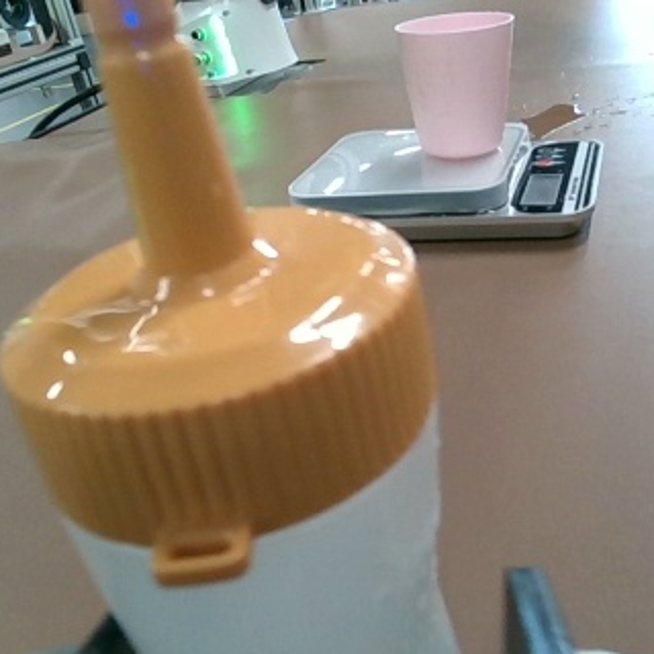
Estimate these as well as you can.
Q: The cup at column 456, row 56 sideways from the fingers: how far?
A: The sideways correction needed to align the end effector with the cup at column 456, row 56 is 4.9 centimetres to the right.
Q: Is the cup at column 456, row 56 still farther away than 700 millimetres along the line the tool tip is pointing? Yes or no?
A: No.
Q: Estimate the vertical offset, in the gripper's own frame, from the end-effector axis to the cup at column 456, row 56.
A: For the arm to point straight at the cup at column 456, row 56, its up/down shift in gripper coordinates is 17.9 centimetres up.
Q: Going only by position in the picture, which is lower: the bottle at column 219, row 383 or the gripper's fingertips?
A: In the picture, the gripper's fingertips appear lower than the bottle at column 219, row 383.
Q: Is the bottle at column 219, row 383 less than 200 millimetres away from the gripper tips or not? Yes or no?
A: Yes.
